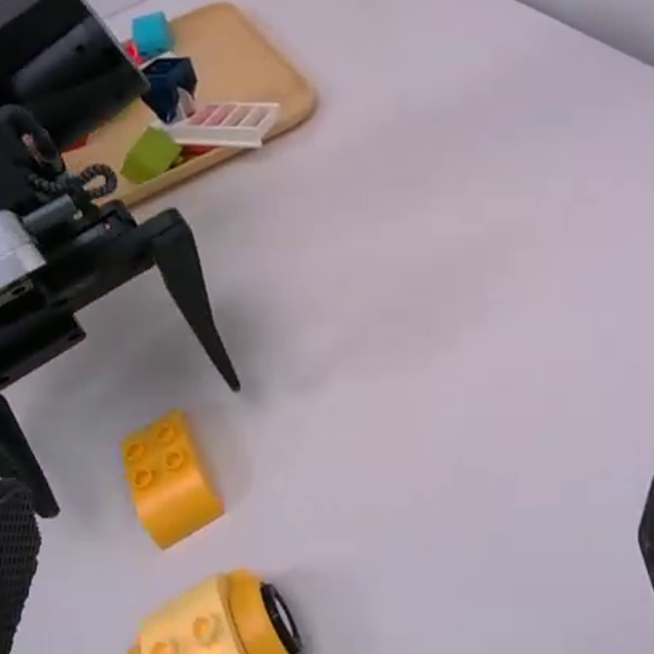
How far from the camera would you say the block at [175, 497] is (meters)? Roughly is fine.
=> 0.27 meters
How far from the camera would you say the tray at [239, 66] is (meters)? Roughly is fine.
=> 0.56 meters
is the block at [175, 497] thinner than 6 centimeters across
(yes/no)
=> yes
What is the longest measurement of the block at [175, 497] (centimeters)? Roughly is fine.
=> 5 centimeters
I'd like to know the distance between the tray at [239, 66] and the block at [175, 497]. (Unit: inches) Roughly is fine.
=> 16 inches
